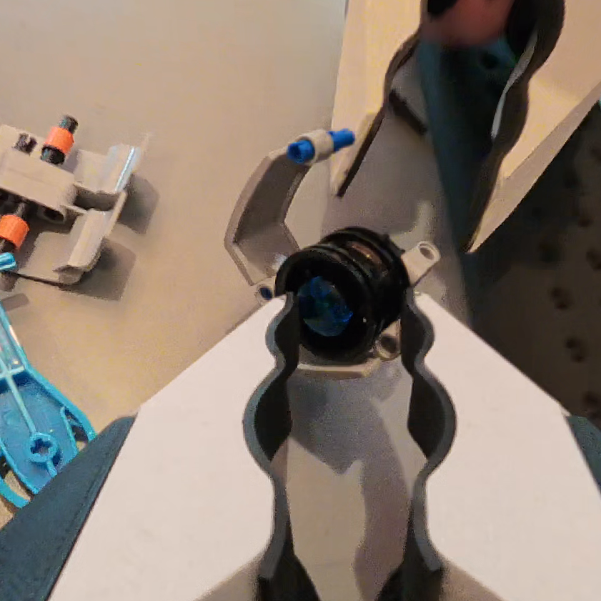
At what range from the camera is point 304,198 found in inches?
9.16

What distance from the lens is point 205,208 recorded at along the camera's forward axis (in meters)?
0.219

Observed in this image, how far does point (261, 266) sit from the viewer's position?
16.4 cm

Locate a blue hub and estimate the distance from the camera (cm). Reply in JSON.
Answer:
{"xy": [340, 304], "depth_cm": 14.3}

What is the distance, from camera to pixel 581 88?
0.165 meters

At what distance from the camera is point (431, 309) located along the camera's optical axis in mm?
121

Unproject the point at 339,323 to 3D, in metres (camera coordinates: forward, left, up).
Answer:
(0.145, -0.010, -0.006)

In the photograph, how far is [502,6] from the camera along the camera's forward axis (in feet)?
0.654

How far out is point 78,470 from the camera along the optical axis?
85 mm

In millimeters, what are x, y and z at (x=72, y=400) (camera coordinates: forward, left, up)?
(170, 64, -30)

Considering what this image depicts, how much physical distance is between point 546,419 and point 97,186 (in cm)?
16.7

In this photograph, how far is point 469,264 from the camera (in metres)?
0.220
